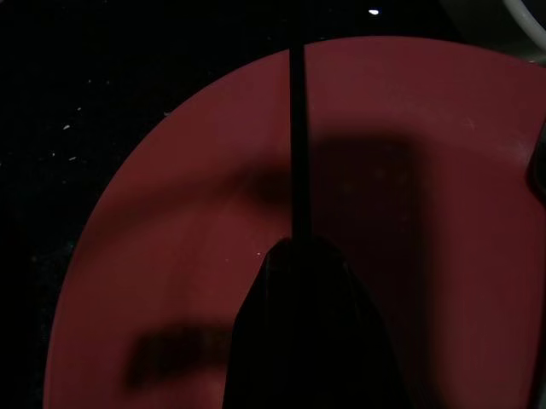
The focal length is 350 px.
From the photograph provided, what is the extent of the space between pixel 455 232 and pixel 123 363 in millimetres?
114

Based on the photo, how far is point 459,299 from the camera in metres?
0.111

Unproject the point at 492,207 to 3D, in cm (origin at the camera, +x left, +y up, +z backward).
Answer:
(-7.8, -0.1, -12.4)

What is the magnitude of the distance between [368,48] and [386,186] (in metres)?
0.053

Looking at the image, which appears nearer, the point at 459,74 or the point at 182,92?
the point at 459,74

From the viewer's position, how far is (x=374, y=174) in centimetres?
12.2

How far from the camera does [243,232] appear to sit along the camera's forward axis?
12.3 cm

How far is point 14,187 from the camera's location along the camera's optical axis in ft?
0.443

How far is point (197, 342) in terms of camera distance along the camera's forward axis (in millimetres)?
111

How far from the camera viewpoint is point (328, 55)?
4.84 inches

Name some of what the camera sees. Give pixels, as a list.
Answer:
- thin dark utensil (297,154)

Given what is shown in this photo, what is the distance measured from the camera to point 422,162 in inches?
5.15

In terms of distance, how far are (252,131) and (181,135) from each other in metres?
0.026

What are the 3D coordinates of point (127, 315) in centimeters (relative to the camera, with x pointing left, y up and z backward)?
(4.5, -3.5, -10.6)

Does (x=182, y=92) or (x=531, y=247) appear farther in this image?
(x=182, y=92)

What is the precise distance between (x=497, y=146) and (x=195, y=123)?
110 millimetres

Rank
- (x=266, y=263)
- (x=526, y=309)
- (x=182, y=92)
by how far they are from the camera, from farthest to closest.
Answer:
(x=182, y=92) → (x=526, y=309) → (x=266, y=263)

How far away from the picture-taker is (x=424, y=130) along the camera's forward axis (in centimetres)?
13.2
